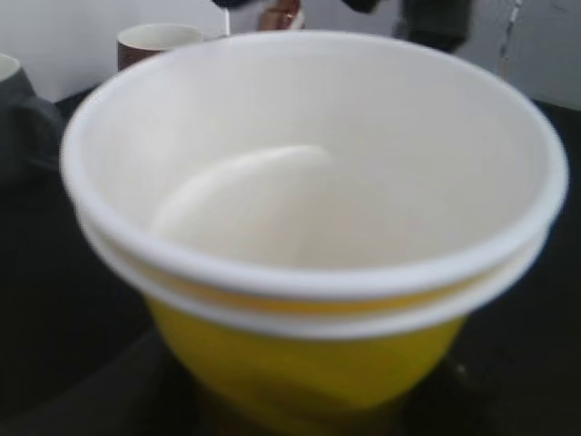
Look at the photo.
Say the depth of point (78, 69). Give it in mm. about 467 mm
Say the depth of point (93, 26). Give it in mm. about 461 mm
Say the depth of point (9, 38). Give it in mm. about 405 mm
